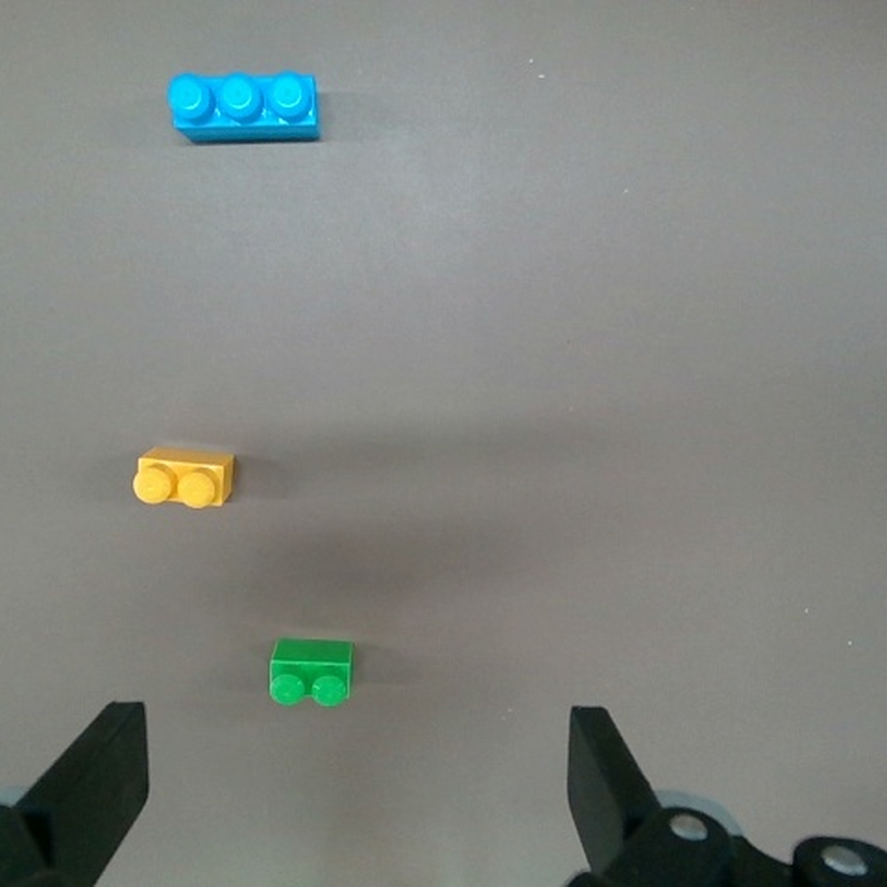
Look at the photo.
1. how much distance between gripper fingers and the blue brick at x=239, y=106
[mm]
roughly 423 mm
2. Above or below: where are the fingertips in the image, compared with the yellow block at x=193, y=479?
below
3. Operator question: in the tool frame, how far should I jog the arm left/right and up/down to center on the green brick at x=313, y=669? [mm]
64 mm left, 143 mm down
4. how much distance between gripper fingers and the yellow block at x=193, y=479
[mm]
roughly 383 mm
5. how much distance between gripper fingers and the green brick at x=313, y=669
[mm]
roughly 416 mm
